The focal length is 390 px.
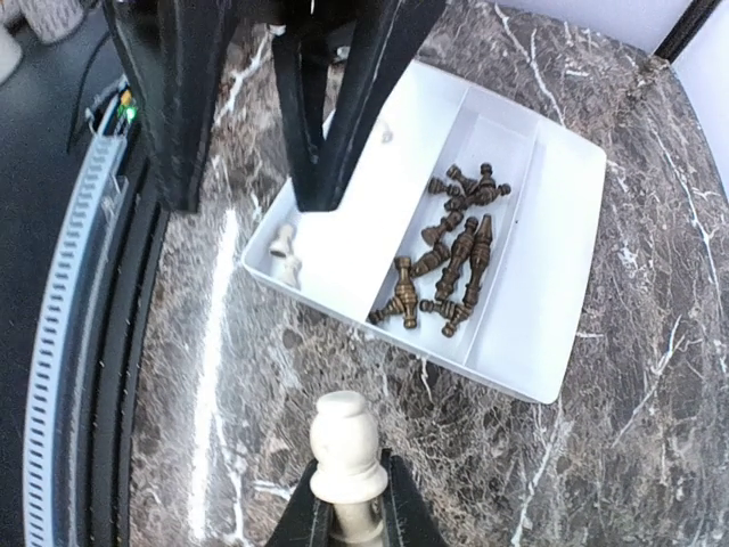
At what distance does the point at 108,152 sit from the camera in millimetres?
351

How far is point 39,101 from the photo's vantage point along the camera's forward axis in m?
0.377

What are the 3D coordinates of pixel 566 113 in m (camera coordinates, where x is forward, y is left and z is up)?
(0.395, -0.256, 0.193)

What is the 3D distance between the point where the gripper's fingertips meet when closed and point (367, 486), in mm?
28

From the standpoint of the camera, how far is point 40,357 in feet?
0.928

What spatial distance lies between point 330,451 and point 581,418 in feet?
1.043

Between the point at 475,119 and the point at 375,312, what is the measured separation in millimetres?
236

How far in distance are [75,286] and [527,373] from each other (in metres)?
0.416

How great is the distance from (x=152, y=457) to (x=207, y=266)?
0.171 meters

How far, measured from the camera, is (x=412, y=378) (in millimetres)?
299

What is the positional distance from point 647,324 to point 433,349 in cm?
23.7

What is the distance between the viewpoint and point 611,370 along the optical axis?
0.304 meters

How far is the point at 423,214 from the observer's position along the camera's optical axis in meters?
0.338

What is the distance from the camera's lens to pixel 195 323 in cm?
30.5

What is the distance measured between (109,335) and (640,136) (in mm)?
644

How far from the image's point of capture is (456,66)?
40.6 centimetres

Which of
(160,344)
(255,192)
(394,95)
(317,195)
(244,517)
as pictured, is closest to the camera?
(317,195)

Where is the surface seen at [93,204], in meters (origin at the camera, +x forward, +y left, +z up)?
(0.332, 0.263, 0.071)

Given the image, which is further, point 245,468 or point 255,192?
point 255,192

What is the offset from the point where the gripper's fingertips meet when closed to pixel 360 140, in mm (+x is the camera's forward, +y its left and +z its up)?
(9, -1, 89)

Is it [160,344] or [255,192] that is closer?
[160,344]

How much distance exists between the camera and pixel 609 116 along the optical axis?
0.400m

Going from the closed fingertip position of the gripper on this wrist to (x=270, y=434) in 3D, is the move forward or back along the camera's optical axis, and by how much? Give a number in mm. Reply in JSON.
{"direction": "forward", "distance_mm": 188}

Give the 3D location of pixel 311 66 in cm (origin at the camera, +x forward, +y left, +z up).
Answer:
(12.5, 1.5, 7.4)

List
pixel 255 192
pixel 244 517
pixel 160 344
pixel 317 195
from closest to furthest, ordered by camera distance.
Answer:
pixel 317 195 < pixel 244 517 < pixel 160 344 < pixel 255 192

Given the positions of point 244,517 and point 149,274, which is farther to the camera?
point 149,274

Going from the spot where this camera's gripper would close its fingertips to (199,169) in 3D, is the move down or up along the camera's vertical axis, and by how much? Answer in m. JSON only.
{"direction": "up", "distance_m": 0.075}
